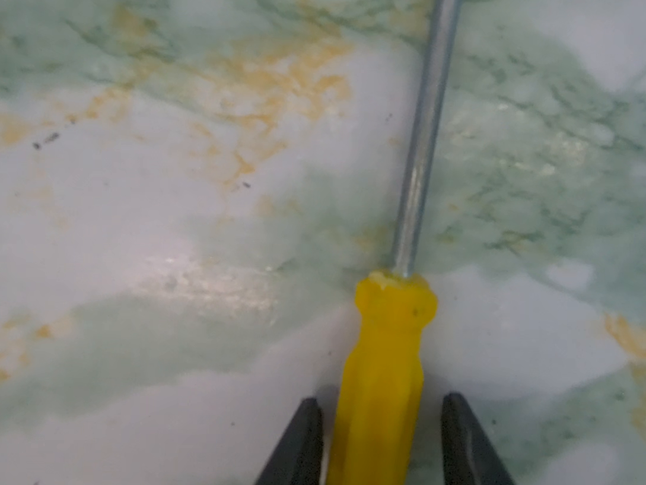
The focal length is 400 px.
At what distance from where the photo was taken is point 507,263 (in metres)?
0.09

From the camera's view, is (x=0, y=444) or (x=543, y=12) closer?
(x=543, y=12)

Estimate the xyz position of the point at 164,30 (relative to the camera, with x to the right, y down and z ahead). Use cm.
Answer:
(-3.4, -4.3, 8.5)

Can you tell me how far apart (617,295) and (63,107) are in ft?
0.43

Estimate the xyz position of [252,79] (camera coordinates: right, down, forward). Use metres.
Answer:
(-0.015, -0.033, 0.086)

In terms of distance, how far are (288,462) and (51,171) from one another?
0.08m

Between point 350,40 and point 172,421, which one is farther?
point 172,421

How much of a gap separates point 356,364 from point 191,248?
45mm

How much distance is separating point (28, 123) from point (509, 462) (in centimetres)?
13.6

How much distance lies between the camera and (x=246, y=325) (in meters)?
0.10

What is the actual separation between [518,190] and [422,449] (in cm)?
6.4

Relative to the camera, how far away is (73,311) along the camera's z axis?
105 mm

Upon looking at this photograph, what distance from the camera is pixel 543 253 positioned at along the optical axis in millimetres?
87

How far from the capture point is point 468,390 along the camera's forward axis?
0.321 ft

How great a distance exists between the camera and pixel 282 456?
3.04 inches

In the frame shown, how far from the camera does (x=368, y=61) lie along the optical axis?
3.21 inches

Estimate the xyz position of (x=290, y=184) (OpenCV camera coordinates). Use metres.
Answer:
(-0.006, -0.013, 0.090)

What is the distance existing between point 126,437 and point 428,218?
91 mm

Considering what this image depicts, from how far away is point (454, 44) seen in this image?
7.8 cm

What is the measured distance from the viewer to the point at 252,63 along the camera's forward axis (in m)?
0.09

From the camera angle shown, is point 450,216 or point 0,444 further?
point 0,444
